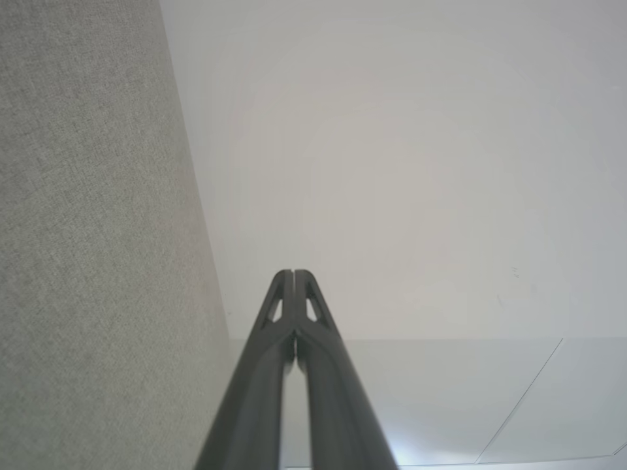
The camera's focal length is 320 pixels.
Any idea how far the point at column 464, row 187 is from the wall at column 437, row 164 in cm?

Estimated: 6.2 cm.

Guess how far the point at column 136, row 343 is from the lens. Measure in cm.

The point at column 136, row 343 sits about 24.2 cm away.

I'd like to know the distance between the point at column 597, row 147 and the point at column 136, row 343. Measure in cm.

~62.7 cm

How far does the wall at column 437, row 164 lie from the point of view of this shot in cm?

Estimated at 51.1 cm.

Measure the point at column 130, row 132 to the point at column 509, row 234, straight line. Measure in cm.

The distance is about 58.6 cm.

What depth does the camera see the point at column 78, row 76 at in cm?

Depth: 17.9 cm.

Tell me which of the point at column 509, row 234 and the point at column 130, row 132 is more distant from the lens.

That would be the point at column 509, row 234.

What's the distance to the point at column 464, row 187 from the camera position in cm?

I'd say 52.7 cm.

